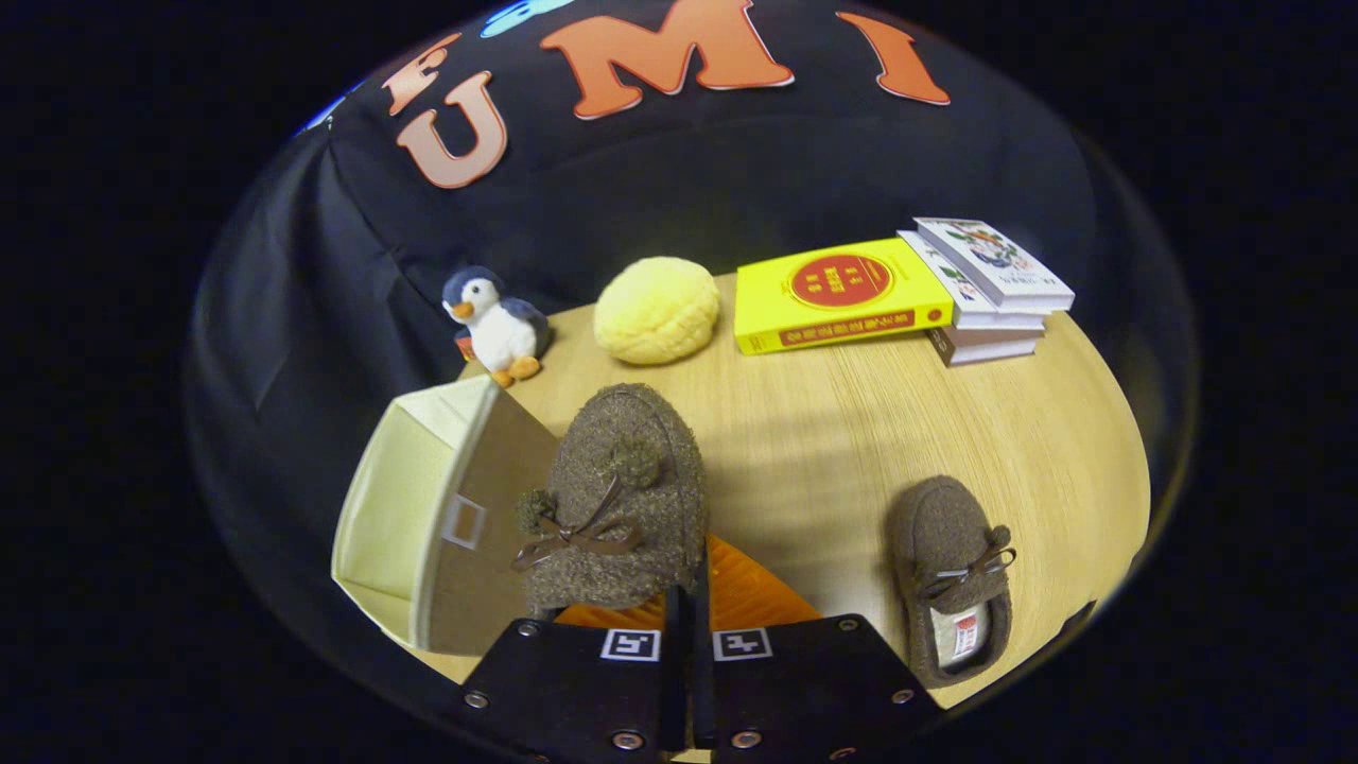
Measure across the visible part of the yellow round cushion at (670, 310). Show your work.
Real size: about 15.3 cm
Opposite edges: (594, 310), (720, 310)
Size in the image = 720 - 594 = 126 px
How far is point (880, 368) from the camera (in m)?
0.342
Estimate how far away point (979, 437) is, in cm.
25.1
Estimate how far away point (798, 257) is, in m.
0.457
